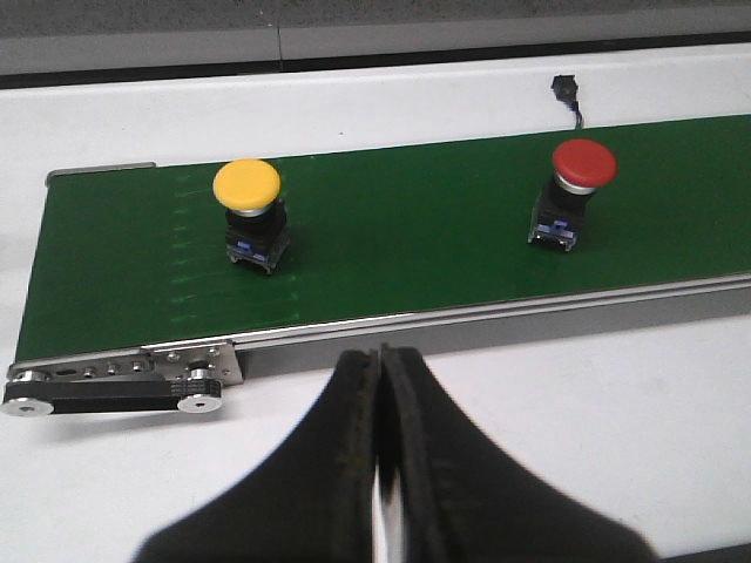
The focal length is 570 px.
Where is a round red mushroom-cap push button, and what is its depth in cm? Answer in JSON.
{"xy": [584, 163], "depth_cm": 35.3}
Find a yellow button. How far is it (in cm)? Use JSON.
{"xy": [247, 184], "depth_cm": 33.5}
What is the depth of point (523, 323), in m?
0.45
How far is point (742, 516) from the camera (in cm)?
37.6
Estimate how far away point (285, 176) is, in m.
0.43
